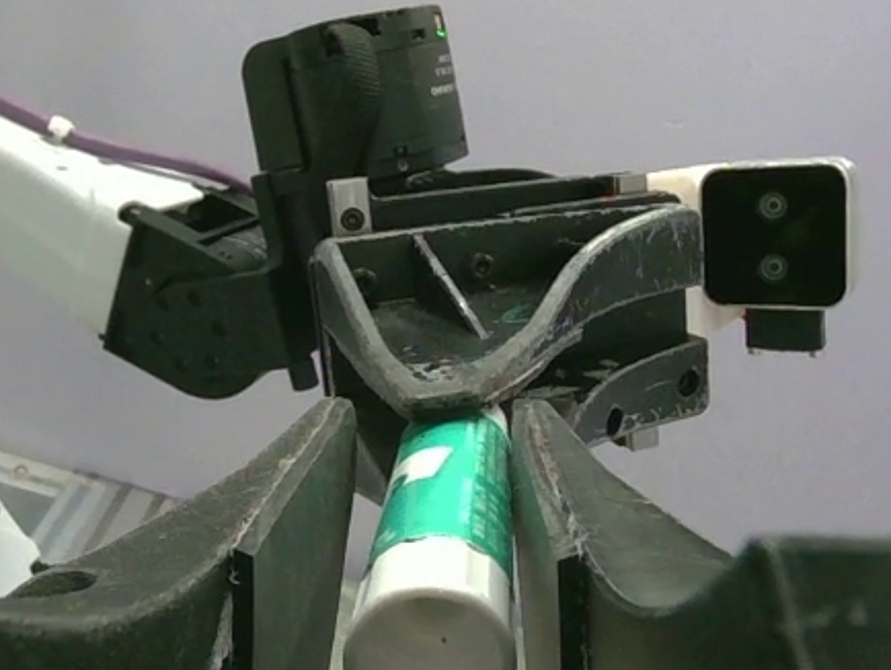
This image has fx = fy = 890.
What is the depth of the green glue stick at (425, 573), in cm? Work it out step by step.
Actual size ≈ 1.8 cm
Edge pixels: (364, 575), (514, 572)
Size in the image = √((514 − 364)² + (575 − 572)²) = 150 px
Distance from the camera = focal length × actual size ÷ size in the image = 890 × 1.8 ÷ 150 = 10.7 cm
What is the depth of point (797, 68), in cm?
63.8
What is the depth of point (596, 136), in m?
0.65
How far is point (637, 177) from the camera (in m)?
0.25
